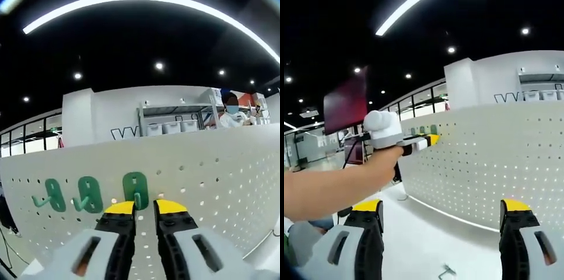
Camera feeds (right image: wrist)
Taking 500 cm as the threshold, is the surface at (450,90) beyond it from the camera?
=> no
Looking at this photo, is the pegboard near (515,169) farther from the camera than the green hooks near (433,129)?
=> no
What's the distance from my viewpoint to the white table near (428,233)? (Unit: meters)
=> Around 0.325 m.
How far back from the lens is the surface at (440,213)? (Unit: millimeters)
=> About 417 mm from the camera.
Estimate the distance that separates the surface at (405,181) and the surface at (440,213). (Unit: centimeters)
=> Just about 23.6 cm.
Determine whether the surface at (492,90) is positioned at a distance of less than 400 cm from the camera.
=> yes
